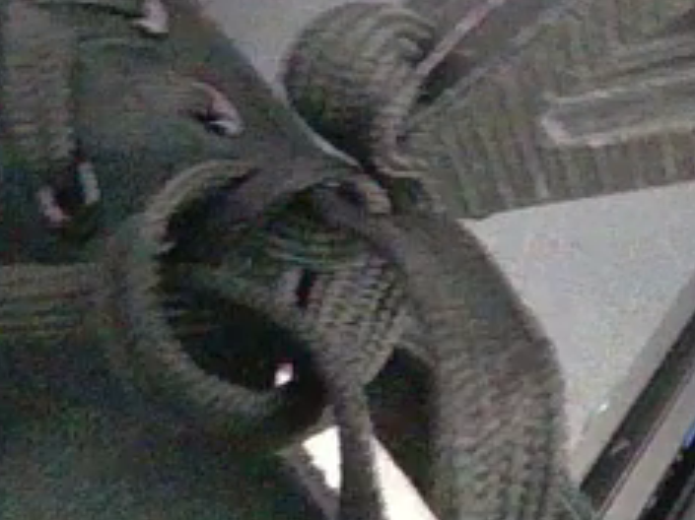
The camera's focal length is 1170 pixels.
the knot at x=359, y=60 span across: 13 mm
the knot at x=359, y=60 observed depth: 102 mm
